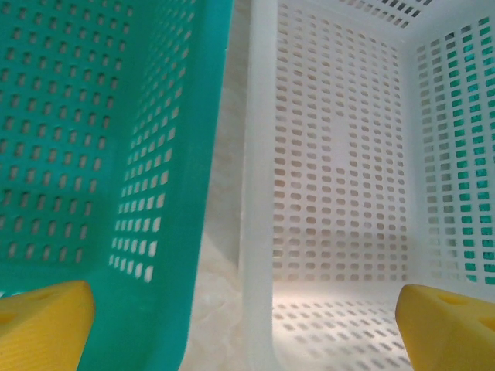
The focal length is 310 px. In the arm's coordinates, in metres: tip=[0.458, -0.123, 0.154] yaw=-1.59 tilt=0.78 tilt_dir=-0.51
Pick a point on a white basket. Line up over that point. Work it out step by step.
White basket: pixel (370, 168)
Spot straight below the gripper: (164, 273)
Gap right in the picture ≈ 0.188 m
Gap up in the picture ≈ 0.096 m
Picture right, in the arm's axes = (cos(yaw), sin(yaw)) = (cos(-1.59), sin(-1.59)) = (-0.019, -1.000)
Picture up, in the arm's axes = (-sin(yaw), cos(yaw)) = (1.000, -0.019)
Move = gap right · picture right + gap up · picture up = 0.188 · (-0.019, -1.000) + 0.096 · (1.000, -0.019) = (0.092, -0.190) m
New position = tip + move = (0.458, -0.123) + (0.092, -0.190) = (0.550, -0.313) m
Distance to move = √(0.092² + (-0.190)²) = 0.211 m
Already lined up (within 0.02 m)? 0.211 ≥ 0.02, so no
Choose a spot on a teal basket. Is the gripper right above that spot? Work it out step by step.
Teal basket: pixel (110, 83)
Spot straight below the gripper: (164, 273)
Gap right in the picture ≈ -0.047 m
Gap up in the picture ≈ 0.131 m
Picture right, in the arm's axes = (cos(yaw), sin(yaw)) = (cos(-1.59), sin(-1.59)) = (-0.019, -1.000)
Picture up, in the arm's axes = (-sin(yaw), cos(yaw)) = (1.000, -0.019)
Move = gap right · picture right + gap up · picture up = -0.047 · (-0.019, -1.000) + 0.131 · (1.000, -0.019) = (0.132, 0.045) m
New position = tip + move = (0.458, -0.123) + (0.132, 0.045) = (0.590, -0.078) m
Distance to move = √(0.132² + 0.045²) = 0.139 m
Lined up (within 0.02 m)? 0.139 ≥ 0.02, so no
